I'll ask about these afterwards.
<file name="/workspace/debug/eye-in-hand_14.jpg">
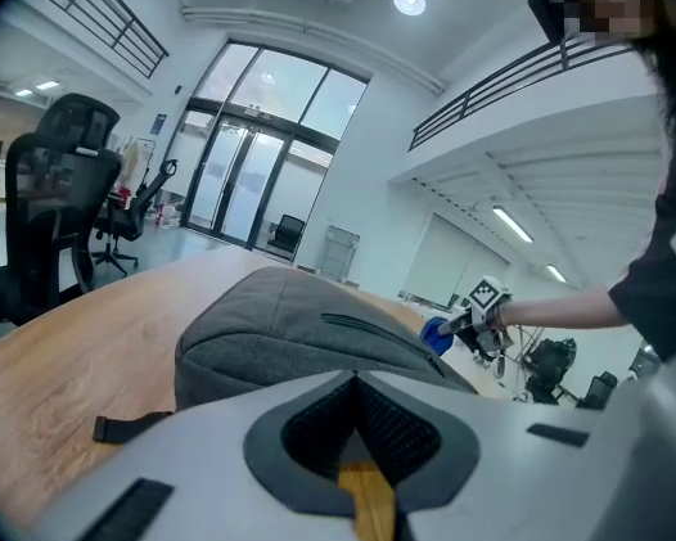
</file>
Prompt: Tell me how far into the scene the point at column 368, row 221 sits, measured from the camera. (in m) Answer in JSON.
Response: {"estimate_m": 3.87}

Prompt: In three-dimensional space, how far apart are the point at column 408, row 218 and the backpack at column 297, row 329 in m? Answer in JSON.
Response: {"estimate_m": 4.28}

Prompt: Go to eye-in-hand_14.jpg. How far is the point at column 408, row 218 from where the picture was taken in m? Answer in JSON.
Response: {"estimate_m": 3.97}

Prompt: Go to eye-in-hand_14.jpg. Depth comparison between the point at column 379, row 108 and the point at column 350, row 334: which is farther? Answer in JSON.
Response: {"estimate": "point at column 379, row 108"}

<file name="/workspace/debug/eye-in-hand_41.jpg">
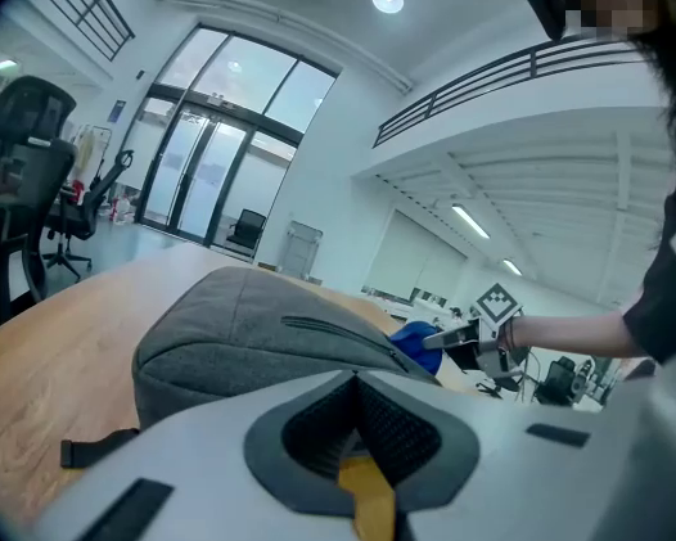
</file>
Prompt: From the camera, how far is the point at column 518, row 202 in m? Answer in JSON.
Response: {"estimate_m": 2.12}

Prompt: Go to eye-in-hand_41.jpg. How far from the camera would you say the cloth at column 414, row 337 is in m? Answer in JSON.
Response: {"estimate_m": 0.36}

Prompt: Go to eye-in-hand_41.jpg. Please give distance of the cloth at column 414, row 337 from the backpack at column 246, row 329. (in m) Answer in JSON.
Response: {"estimate_m": 0.32}

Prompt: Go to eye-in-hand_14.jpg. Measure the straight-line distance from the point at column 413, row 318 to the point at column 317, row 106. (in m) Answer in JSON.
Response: {"estimate_m": 4.64}

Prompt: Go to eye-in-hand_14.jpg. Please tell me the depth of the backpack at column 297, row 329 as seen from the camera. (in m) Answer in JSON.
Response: {"estimate_m": 0.17}

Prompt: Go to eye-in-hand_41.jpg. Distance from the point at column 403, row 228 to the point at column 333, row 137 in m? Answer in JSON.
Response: {"estimate_m": 2.60}

